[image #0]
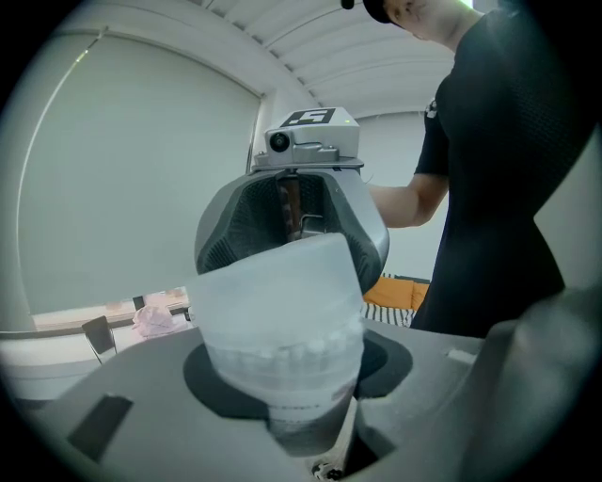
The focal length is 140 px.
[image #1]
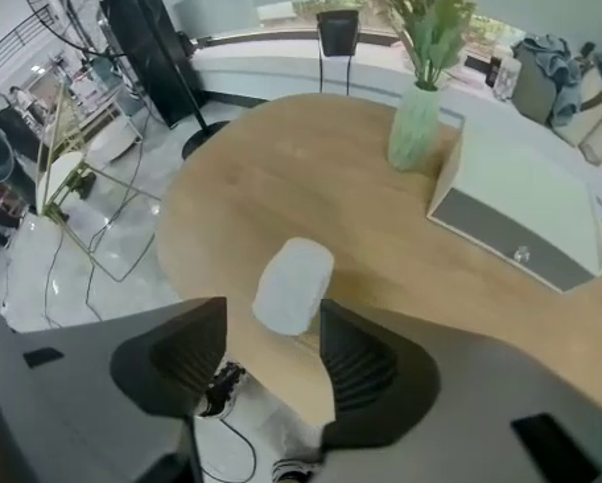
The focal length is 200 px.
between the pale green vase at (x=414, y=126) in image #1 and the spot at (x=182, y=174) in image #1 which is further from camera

the spot at (x=182, y=174) in image #1

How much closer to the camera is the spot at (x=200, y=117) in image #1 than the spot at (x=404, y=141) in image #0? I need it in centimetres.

49.9 cm

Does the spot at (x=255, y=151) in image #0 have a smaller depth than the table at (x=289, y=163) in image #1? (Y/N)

N

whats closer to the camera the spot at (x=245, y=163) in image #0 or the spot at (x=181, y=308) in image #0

the spot at (x=181, y=308) in image #0

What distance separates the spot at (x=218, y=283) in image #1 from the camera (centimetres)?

24.3 cm

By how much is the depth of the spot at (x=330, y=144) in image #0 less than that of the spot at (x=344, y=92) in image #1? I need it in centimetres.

61.4 cm

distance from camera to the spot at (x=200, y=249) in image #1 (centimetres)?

26.4 cm

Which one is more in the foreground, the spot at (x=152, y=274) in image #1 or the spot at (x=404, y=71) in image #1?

the spot at (x=404, y=71) in image #1

